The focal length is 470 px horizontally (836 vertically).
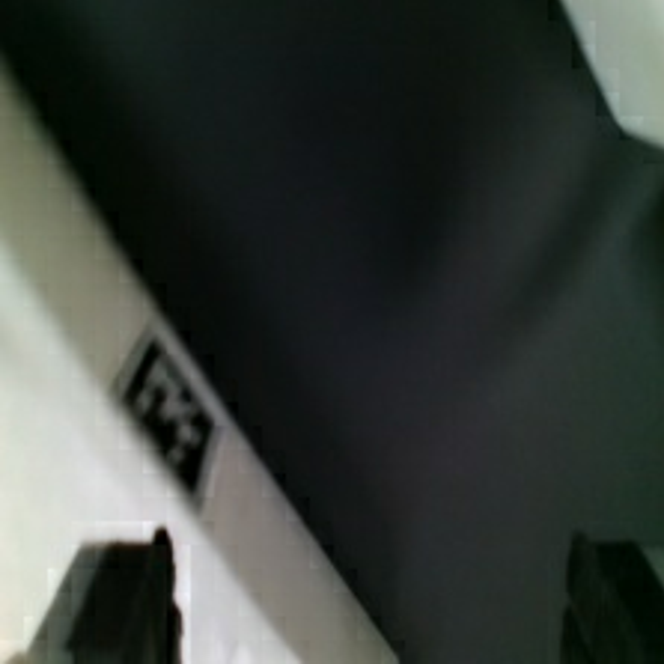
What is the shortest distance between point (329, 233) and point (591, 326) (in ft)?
0.240

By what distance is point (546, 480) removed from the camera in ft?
0.452

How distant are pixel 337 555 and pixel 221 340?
4.9cm

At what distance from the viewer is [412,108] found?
11.4 cm

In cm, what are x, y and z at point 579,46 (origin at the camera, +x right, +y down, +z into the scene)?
(6.0, -3.9, 11.4)

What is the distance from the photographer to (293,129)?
0.374ft

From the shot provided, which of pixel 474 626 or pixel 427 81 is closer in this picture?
pixel 427 81

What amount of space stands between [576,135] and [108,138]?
114 mm

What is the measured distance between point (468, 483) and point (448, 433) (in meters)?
0.012

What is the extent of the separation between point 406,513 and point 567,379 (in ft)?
0.163

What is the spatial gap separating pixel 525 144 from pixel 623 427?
0.189ft

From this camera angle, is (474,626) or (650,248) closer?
(650,248)

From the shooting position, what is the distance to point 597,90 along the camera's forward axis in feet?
0.381

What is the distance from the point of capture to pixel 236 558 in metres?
0.106

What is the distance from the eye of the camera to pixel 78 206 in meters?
0.109

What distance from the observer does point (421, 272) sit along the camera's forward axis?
0.123 metres

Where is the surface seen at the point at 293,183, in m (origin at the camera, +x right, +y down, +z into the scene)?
(-0.010, -0.021, 0.116)

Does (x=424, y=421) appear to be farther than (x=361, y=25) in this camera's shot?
Yes

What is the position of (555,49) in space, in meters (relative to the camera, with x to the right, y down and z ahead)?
(0.054, -0.039, 0.113)

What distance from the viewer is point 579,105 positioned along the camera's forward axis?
11.6 centimetres

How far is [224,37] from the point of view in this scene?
0.109 meters
